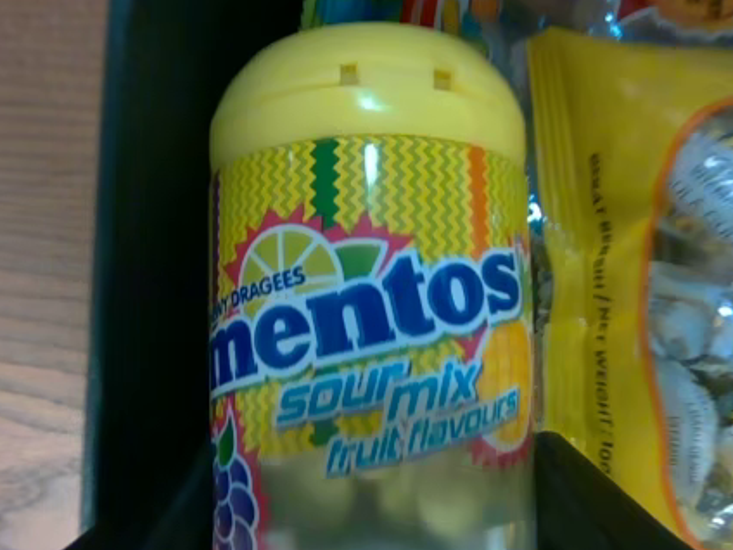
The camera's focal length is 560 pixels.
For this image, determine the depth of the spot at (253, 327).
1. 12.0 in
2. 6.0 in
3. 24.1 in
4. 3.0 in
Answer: 4.
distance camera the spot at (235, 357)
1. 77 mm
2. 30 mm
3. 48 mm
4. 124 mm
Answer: 1.
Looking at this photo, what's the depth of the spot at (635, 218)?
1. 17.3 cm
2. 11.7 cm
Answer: 2.
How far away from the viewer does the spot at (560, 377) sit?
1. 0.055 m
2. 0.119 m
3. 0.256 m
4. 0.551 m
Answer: 2.
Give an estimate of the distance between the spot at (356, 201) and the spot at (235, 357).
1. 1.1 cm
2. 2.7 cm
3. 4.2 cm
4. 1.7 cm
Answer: 2.
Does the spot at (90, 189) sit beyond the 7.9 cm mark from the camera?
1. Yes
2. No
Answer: 1.
